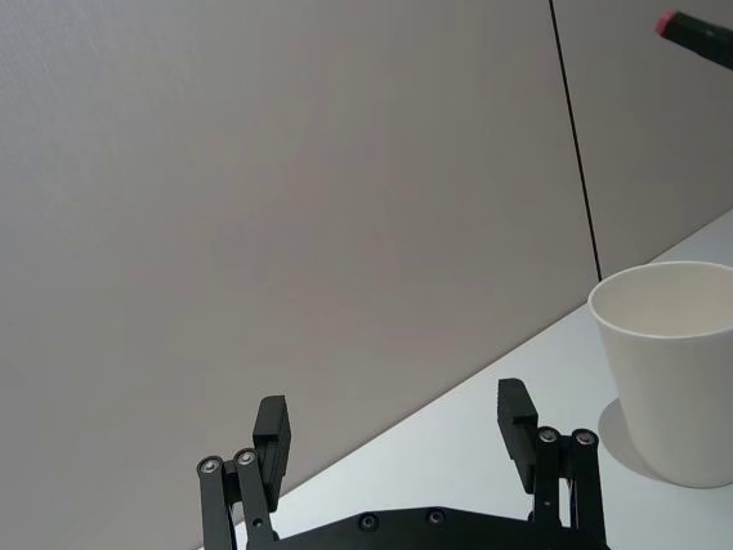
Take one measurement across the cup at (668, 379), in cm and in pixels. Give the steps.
True size ≈ 13.0 cm
Endpoints: (659, 474), (681, 261)
Size in the image = √((681 - 659)² + (474 - 261)²) = 214 px
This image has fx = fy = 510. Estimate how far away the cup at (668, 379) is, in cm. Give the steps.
Distance from the camera = focal length × true size / size in the image = 510 × 13.0 / 214 = 31.0 cm
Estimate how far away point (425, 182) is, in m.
0.41
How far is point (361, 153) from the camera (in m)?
0.38
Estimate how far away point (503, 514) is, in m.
0.32
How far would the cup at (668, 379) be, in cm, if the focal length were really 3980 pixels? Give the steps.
Distance from the camera = focal length × true size / size in the image = 3980 × 13.0 / 214 = 241.8 cm
